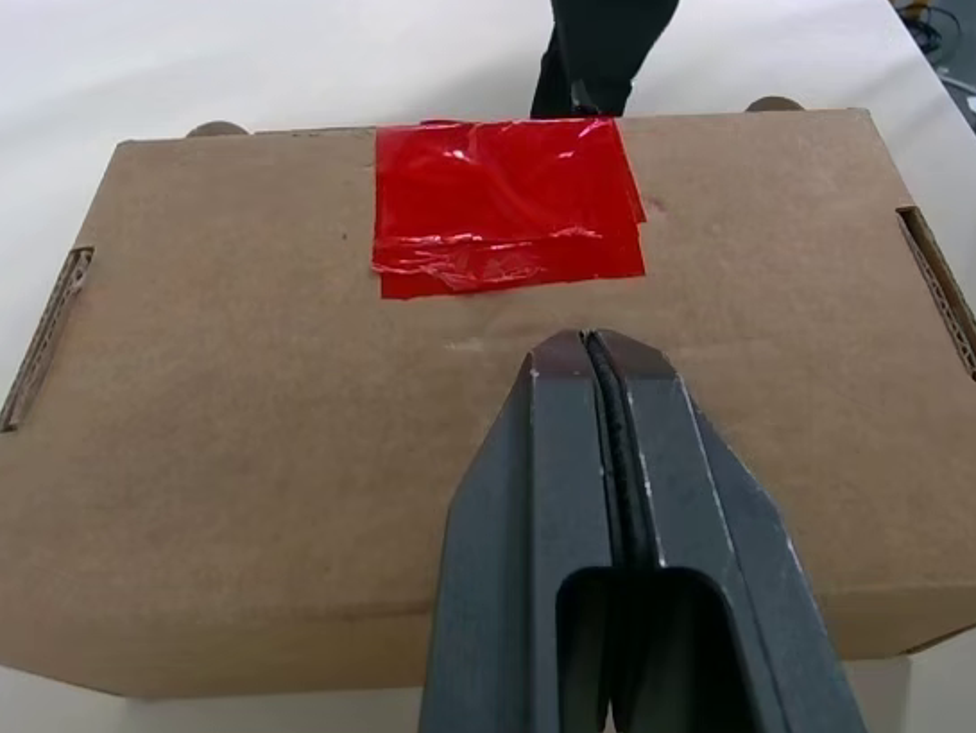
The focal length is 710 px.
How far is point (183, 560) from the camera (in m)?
0.088
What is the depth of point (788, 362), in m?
0.105
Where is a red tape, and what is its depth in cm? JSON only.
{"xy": [507, 206], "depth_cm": 12.3}
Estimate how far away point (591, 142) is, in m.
0.132
